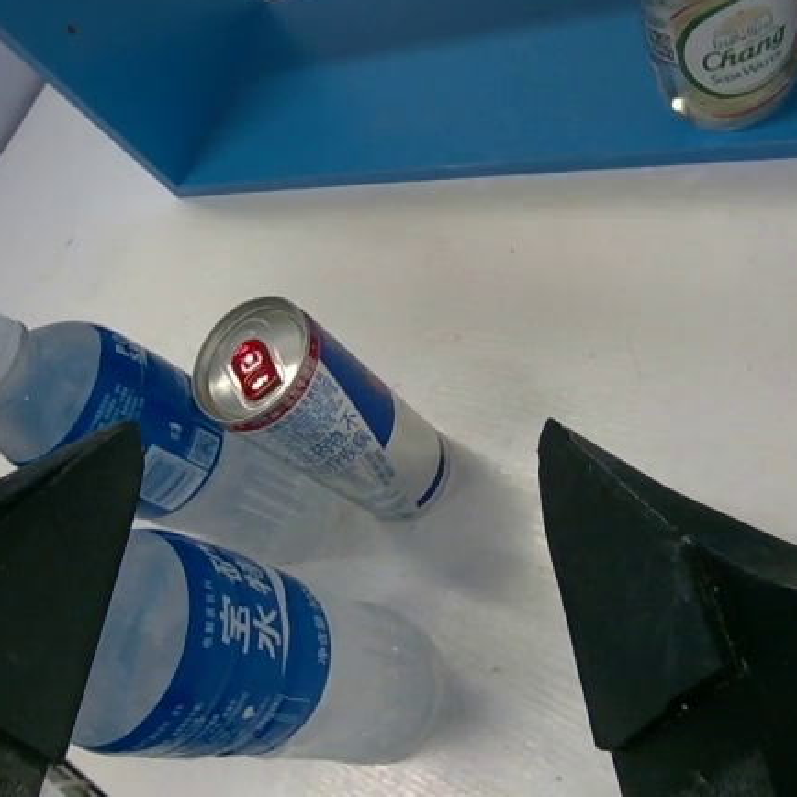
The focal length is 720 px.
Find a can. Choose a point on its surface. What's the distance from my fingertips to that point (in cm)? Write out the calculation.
Where the fingertips would meet: at (335, 442), depth ≈ 14.9 cm
Can: at (276, 379), depth ≈ 25.4 cm
Forward = object depth - fingertip depth = 25.4 - 14.9 = 10.5 cm
Right of the fingertips ≈ -2.4 cm
Down from the fingertips ≈ -0.9 cm
Total distance = √(forward² + right² + down²) = √(10.5² + (-2.4)² + (-0.9)²) = 10.8 cm
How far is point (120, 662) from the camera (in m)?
0.181
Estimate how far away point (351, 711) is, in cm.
25.1
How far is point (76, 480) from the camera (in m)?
0.117
